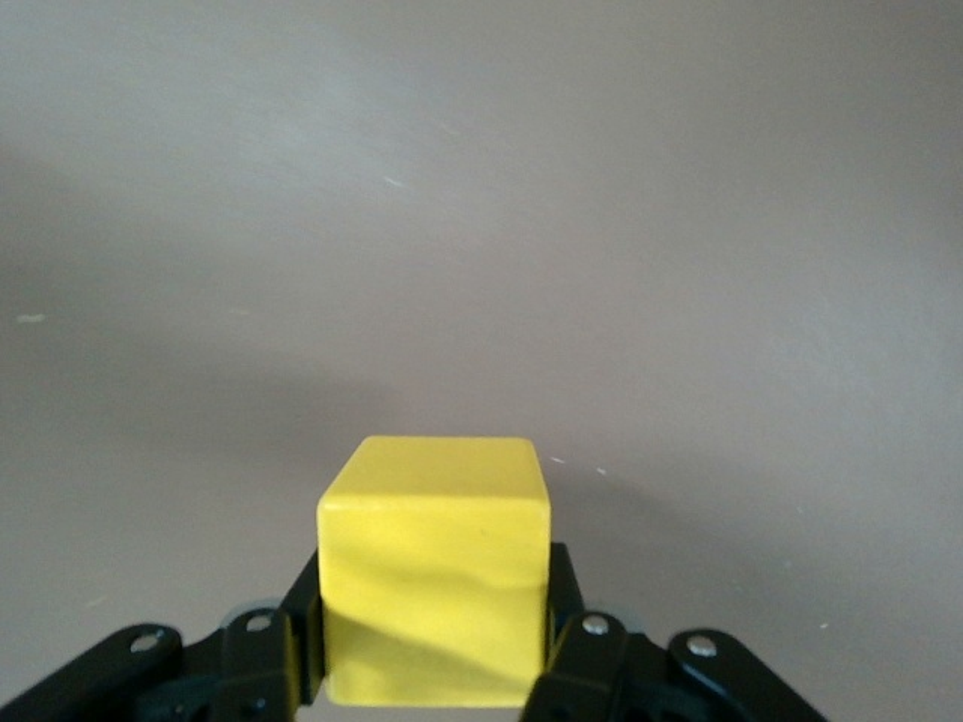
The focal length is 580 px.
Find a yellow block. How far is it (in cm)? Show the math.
Pixel: (437, 534)
Edge pixels: (319, 571), (546, 571)
Size in pixels = 546 - 319 = 227 px
Actual size ≈ 4.9 cm
Distance from the camera = focal length * actual size / size in pixels = 580 * 4.9 / 227 = 12.5 cm
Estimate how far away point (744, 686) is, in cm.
9.6
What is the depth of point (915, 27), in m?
0.24
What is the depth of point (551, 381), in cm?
27.0
